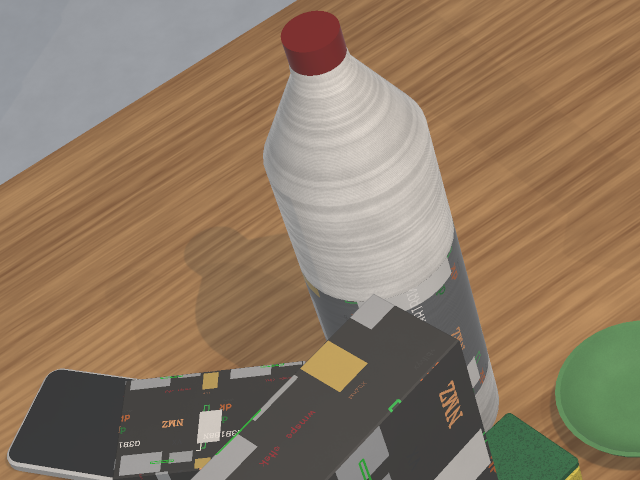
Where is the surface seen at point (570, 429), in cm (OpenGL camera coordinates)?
(14.4, -10.9, -111.0)

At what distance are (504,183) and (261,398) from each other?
36.1 centimetres

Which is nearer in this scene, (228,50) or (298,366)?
(298,366)

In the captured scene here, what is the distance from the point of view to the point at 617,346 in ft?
3.785

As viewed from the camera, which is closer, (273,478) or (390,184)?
(273,478)

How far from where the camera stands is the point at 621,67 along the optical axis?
1330mm

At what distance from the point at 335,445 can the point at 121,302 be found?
1.605ft

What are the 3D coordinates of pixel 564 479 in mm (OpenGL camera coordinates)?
(138, -136, -1091)

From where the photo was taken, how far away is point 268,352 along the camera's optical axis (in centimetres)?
123.1

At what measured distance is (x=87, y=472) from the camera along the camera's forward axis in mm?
1188

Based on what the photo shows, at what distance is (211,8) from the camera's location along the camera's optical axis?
2.777 m

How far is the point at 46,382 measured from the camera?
124.6 cm

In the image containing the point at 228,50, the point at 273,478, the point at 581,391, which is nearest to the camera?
the point at 273,478

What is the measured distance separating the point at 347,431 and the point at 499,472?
0.292 m

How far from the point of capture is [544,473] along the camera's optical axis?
1092 millimetres

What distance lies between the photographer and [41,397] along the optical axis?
48.75 inches

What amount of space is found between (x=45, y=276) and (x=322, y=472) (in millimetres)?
547

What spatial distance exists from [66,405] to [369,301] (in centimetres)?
40.8

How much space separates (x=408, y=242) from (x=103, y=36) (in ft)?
6.045

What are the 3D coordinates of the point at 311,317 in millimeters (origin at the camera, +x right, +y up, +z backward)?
(-5, -50, -1242)

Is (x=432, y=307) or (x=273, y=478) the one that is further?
(x=432, y=307)

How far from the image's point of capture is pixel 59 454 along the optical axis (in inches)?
47.36

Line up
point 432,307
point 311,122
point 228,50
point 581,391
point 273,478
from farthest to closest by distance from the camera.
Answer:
point 228,50, point 581,391, point 432,307, point 311,122, point 273,478
